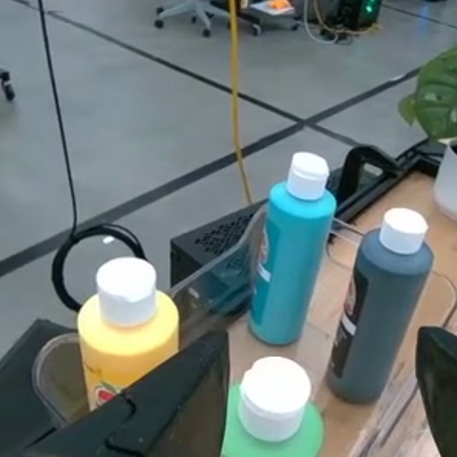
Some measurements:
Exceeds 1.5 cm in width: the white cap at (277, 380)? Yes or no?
Yes.

